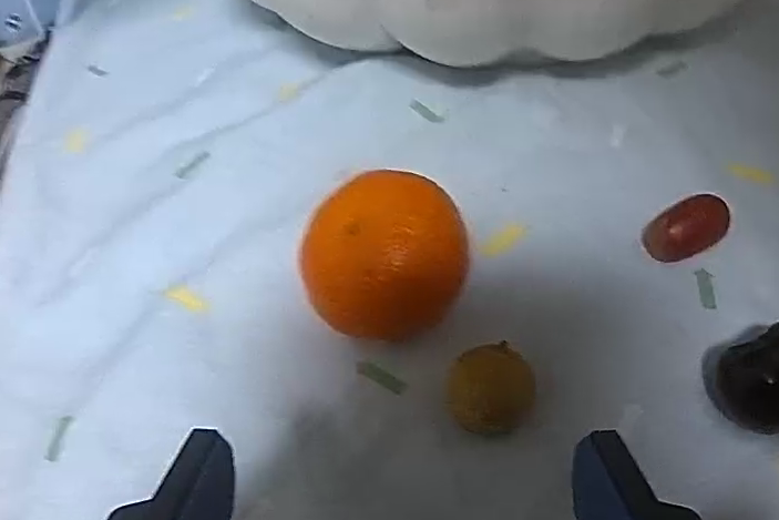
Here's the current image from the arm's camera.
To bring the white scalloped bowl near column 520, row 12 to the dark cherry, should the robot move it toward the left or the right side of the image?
right
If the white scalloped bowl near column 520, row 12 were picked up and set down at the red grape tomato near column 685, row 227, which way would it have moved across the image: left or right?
right
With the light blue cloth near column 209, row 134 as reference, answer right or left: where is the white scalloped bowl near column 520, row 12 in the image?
right
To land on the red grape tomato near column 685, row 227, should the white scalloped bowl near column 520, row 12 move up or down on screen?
down
